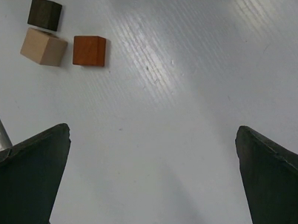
viewer distance to the reddish cube at (89, 50) = 0.291 m
the reddish cube at (89, 50) grasp width = 0.033 m
